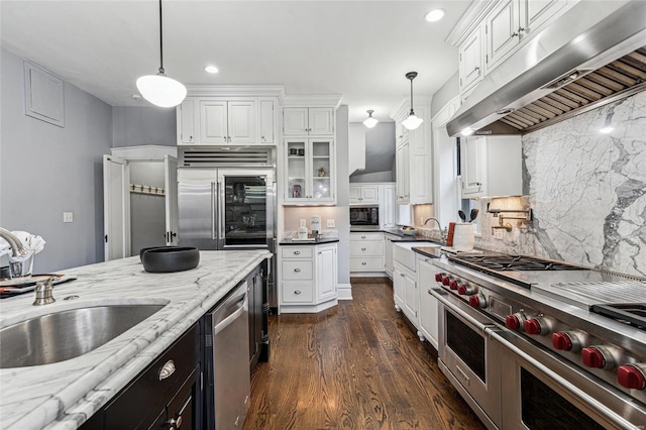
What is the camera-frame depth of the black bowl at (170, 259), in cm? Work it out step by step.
Edges: (141, 260), (199, 258)
Real size across the view ≈ 29.2 cm
Size in pixels = sqrt((199 - 141)^2 + (260 - 258)^2) = 58 px
Focal length ≈ 310 px
Distance from the camera = focal length * real size / size in pixels = 310 * 29.2 / 58 = 156.1 cm
